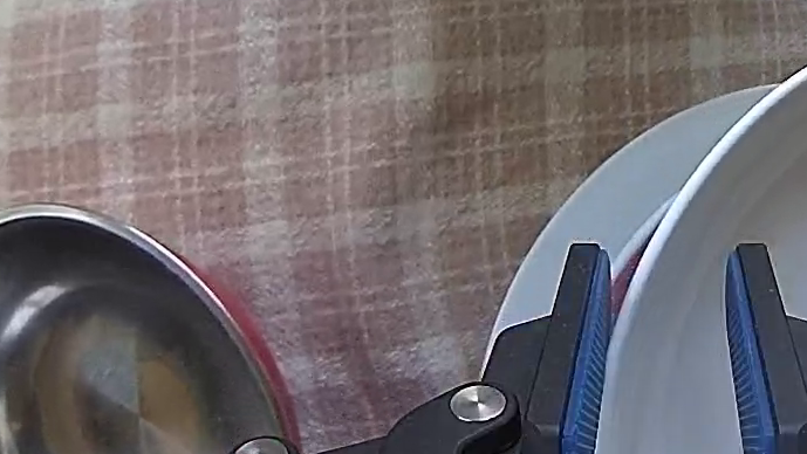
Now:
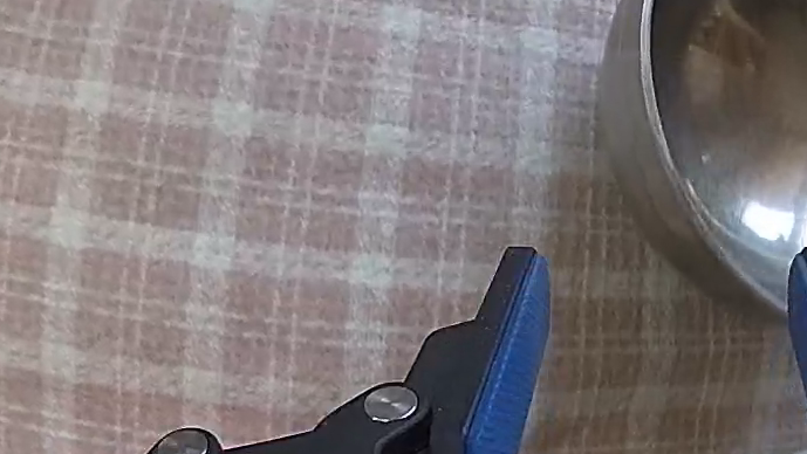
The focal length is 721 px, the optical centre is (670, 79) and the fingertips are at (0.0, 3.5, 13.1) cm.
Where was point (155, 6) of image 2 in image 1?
out of view
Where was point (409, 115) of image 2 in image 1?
out of view
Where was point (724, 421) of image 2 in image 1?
[659, 87]
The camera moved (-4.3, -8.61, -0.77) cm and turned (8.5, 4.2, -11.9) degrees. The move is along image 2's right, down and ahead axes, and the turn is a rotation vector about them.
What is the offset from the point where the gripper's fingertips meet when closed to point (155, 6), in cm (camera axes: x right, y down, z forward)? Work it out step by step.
Match in image 1: out of view, so can't triangulate
Estimated depth ≈ 17.9 cm
Right of the camera ≈ -15.8 cm
Down from the camera ≈ -2.2 cm
Offset = (right, down, depth) - fingertips = (-15.8, -2.2, 17.9) - (0.0, 3.5, 13.1) = (-15.8, -5.7, 4.8) cm
Between the fingers? no
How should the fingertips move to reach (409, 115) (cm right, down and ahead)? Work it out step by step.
Match in image 1: out of view, so can't triangulate
Estimated depth ≈ 21.1 cm
Right of the camera ≈ -8.0 cm
Down from the camera ≈ 1.1 cm
Offset = (right, down, depth) - fingertips = (-8.0, 1.1, 21.1) - (0.0, 3.5, 13.1) = (-8.0, -2.4, 8.0) cm
Between the fingers? no
